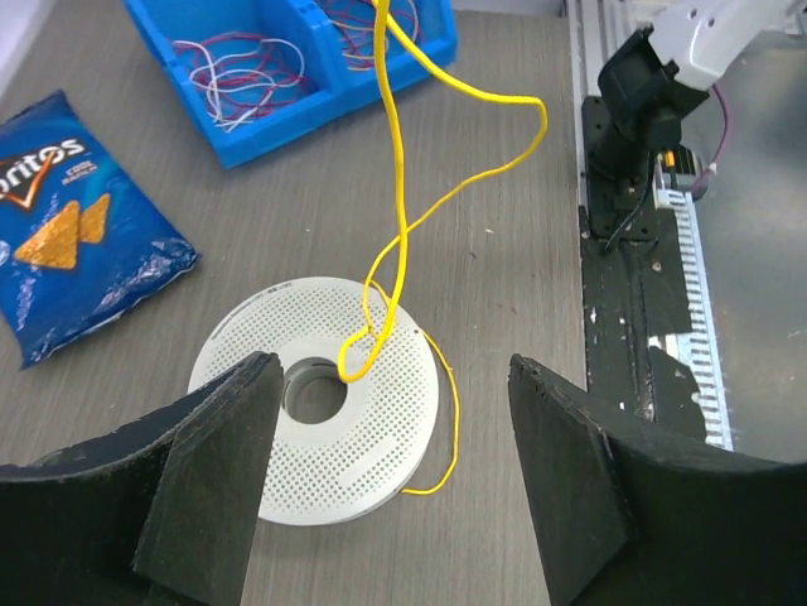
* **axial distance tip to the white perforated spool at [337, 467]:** 0.06 metres.
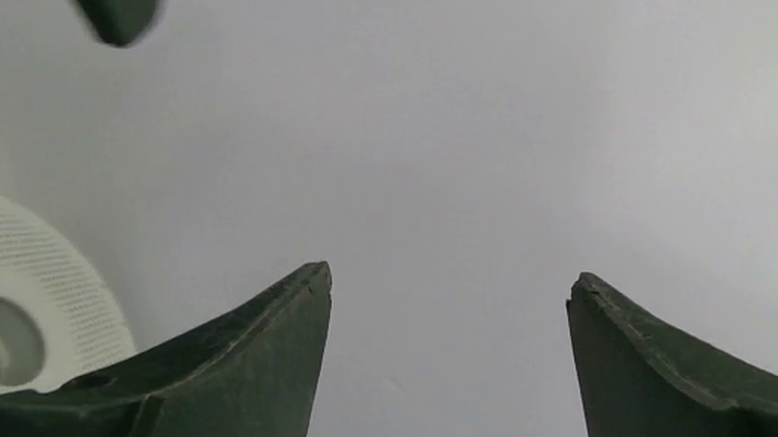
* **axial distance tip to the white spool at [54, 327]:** 0.08 metres.
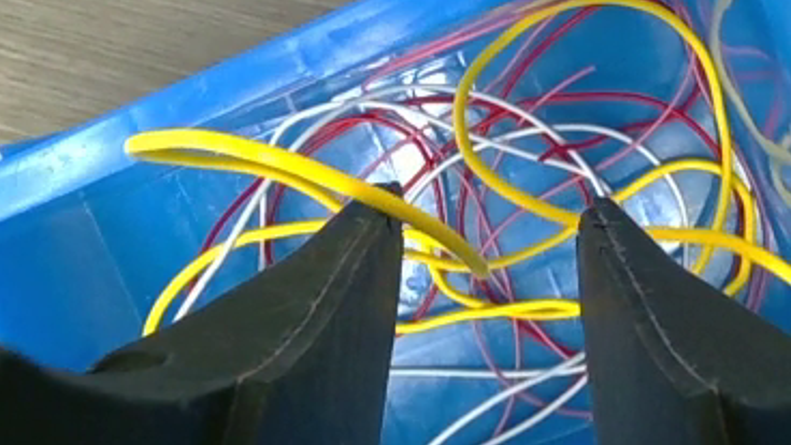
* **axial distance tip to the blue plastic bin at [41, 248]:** 0.05 metres.
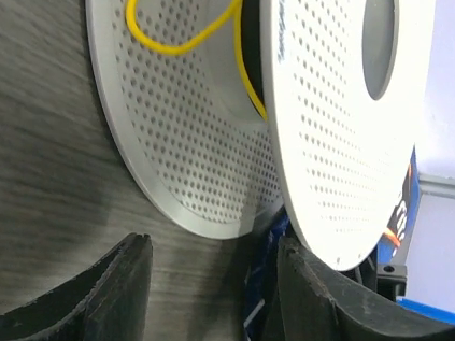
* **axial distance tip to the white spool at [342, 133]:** 0.03 metres.
